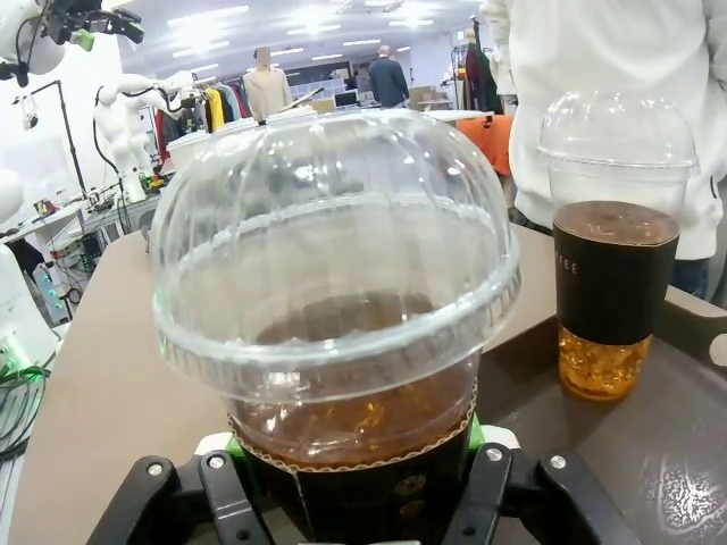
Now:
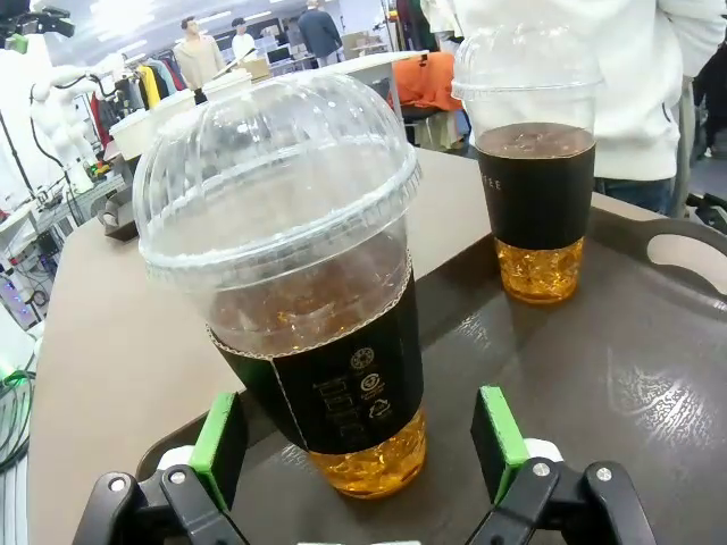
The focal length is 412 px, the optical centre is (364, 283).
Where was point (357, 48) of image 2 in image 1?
[423, 102]
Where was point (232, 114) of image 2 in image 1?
[294, 148]
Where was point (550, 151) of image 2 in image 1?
[632, 237]
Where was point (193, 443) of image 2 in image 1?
hidden
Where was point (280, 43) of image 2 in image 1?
[348, 87]
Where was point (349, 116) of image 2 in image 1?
[443, 172]
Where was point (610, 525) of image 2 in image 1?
on the gripper
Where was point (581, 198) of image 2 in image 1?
[657, 292]
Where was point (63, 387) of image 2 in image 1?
[72, 400]
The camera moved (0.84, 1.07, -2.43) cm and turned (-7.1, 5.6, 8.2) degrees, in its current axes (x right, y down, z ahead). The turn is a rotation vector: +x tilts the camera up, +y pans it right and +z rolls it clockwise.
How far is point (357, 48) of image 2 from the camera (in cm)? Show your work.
Same point in image 1: (423, 102)
Lens distortion: too large to triangulate
Depth by eye ≈ 586.7 cm
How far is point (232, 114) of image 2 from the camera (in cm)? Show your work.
Same point in image 1: (294, 148)
Lens distortion: too large to triangulate
Depth by eye ≈ 8.8 cm
